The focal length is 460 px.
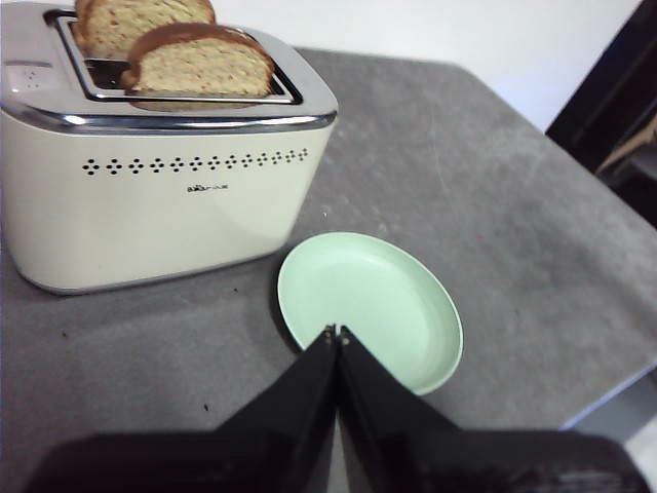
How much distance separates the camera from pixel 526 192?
2.653 ft

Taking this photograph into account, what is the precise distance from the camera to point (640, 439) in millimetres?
497

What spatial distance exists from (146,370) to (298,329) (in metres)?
0.134

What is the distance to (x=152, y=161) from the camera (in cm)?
31.9

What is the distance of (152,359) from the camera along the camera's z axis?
0.381 meters

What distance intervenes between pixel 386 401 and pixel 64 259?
13.57 inches

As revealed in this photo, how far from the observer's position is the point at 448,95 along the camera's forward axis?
1016 millimetres

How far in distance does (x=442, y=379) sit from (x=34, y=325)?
1.168ft

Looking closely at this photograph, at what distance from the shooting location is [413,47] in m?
1.078

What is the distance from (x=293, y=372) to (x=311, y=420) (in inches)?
0.65

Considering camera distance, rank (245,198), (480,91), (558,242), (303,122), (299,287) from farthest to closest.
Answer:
(480,91) > (558,242) > (299,287) > (245,198) > (303,122)

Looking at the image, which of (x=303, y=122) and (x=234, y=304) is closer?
(x=303, y=122)

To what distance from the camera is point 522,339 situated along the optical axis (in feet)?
1.786

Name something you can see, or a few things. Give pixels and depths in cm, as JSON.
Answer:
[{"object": "mint-green plate", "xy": [372, 308], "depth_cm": 49.2}, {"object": "cream toaster", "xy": [155, 194], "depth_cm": 34.3}, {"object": "bread", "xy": [139, 20], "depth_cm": 33.9}, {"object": "dome-topped speckled slice", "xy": [200, 65], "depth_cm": 31.8}]

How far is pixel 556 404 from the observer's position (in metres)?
0.493

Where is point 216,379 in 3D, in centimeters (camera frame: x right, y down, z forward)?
(-9.9, 10.9, 38.6)

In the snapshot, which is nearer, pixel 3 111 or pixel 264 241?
pixel 3 111

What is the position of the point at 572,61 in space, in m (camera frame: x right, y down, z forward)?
(0.727, -0.574, 1.443)
